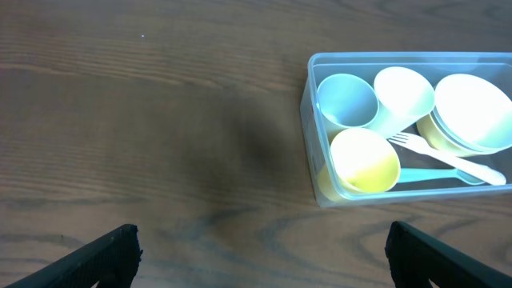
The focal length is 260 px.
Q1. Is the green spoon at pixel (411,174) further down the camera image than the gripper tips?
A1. no

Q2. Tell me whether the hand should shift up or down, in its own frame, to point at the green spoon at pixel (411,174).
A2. down

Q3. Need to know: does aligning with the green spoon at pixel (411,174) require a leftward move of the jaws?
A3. no

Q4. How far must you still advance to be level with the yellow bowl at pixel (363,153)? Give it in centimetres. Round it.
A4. 20 cm

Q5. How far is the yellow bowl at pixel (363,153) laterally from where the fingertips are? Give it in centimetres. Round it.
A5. 12 cm to the right

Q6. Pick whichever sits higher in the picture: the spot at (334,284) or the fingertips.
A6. the fingertips

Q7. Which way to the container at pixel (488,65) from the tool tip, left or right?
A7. right

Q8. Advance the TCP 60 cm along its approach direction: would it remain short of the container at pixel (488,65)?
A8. no

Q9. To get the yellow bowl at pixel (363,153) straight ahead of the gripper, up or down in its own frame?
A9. down

